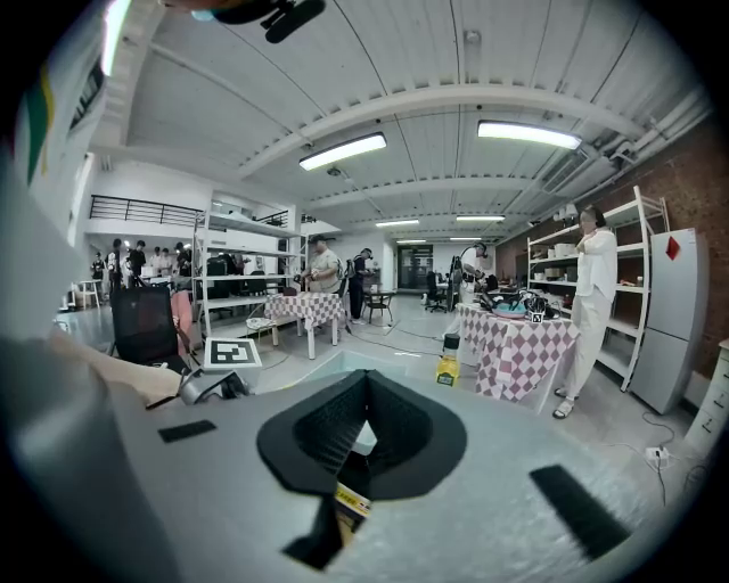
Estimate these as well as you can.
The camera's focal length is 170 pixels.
The camera's distance to pixel 494,327 comes out to 2.9 feet.
How much farther pixel 456,213 is than pixel 422,190 from the camera: 4.1 feet.
Comparing how far pixel 476,167 and pixel 260,281 are from the camera, the nearer is pixel 476,167.
Measured from the camera, pixel 443,253 is 15.9 feet away.
